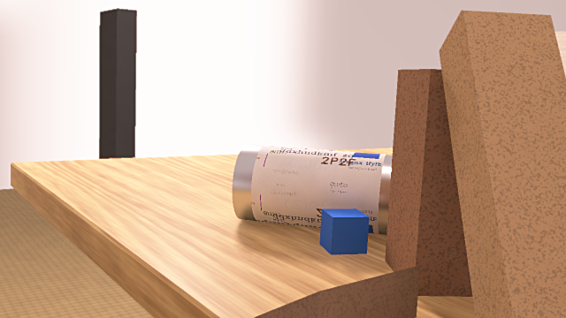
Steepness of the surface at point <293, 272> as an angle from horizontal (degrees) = 0
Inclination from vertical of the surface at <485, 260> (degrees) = 0
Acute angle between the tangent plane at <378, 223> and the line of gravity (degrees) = 37
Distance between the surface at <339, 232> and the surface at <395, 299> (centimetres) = 11.5
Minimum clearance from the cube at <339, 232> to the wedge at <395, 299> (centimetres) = 6.8
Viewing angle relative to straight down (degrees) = 82
